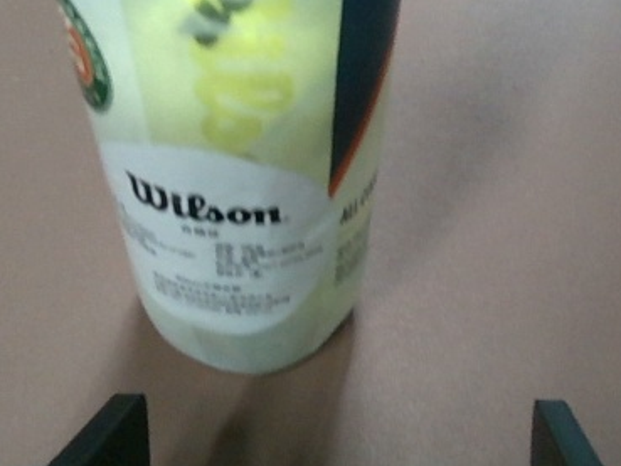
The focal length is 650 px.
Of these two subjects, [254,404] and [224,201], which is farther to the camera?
[254,404]

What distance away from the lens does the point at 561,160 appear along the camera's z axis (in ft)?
0.921

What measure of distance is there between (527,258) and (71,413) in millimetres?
165

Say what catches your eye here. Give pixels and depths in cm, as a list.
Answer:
- yellow ball (243,17): 11.2 cm
- can (234,66): 12.0 cm

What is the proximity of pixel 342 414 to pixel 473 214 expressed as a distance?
3.94 inches

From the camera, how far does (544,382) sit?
0.213 meters

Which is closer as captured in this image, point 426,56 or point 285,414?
point 285,414

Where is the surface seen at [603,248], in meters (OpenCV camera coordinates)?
(0.116, 0.006, 0.249)

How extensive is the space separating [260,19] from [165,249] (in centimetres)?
7.2

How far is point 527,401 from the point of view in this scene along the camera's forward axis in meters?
0.208

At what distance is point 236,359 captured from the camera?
20.5cm

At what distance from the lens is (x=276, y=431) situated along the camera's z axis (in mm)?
203

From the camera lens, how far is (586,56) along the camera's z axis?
1.088 ft

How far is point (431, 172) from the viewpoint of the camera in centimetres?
27.5

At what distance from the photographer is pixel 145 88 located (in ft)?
0.416

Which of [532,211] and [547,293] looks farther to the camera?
[532,211]

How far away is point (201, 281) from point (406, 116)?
0.159 metres

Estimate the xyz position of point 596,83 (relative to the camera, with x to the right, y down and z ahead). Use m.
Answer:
(0.146, -0.077, 0.317)
